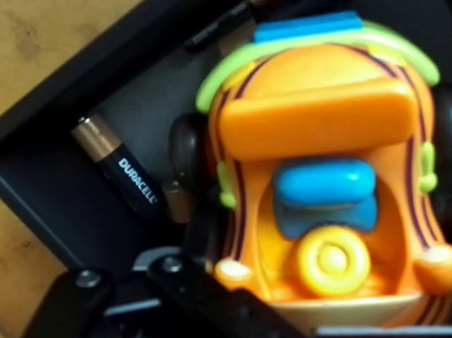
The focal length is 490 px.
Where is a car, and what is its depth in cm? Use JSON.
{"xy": [314, 99], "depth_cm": 11.7}
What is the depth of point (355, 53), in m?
0.126
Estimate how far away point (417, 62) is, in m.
0.135
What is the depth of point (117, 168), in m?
0.192
